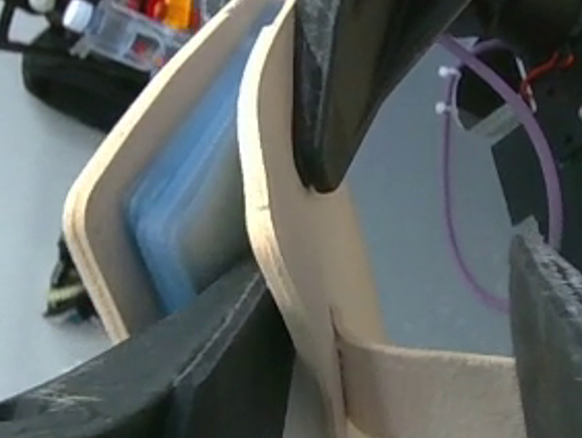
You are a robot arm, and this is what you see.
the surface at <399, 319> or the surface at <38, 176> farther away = surface at <38, 176>
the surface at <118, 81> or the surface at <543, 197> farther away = surface at <118, 81>
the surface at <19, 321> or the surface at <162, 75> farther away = surface at <19, 321>
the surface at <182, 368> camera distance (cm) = 8.7
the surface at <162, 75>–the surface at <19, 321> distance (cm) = 257.8
